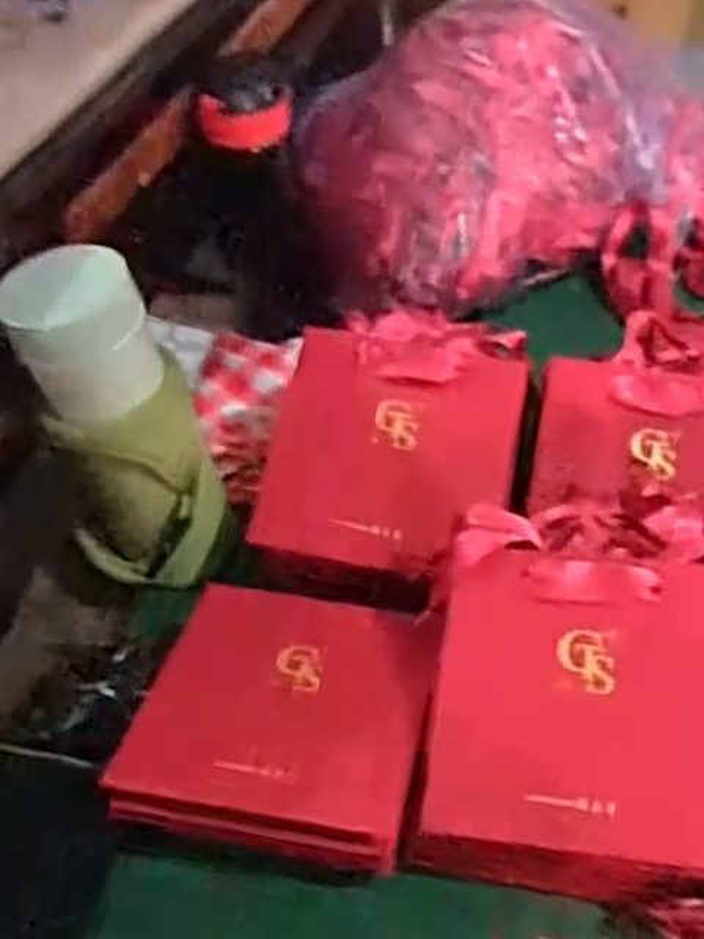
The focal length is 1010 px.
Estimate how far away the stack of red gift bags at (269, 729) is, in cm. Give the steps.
Endpoints: (100, 777), (399, 841)
True span ≈ 15.8 cm
Apparent span = √((399 - 100)² + (841 - 777)²) = 306 px
Distance = focal length × true span / apparent span = 1010 × 15.8 / 306 = 52.2 cm
